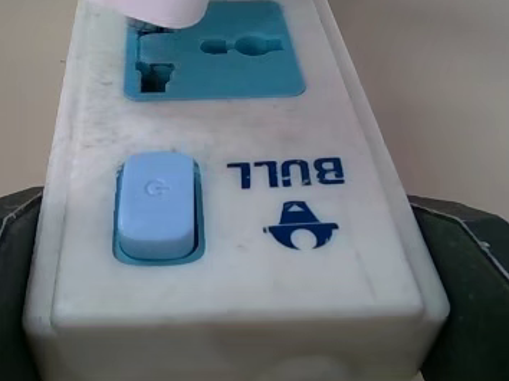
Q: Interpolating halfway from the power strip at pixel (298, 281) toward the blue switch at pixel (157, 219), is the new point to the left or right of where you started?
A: left
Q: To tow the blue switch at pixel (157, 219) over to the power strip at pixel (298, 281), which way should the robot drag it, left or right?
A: right
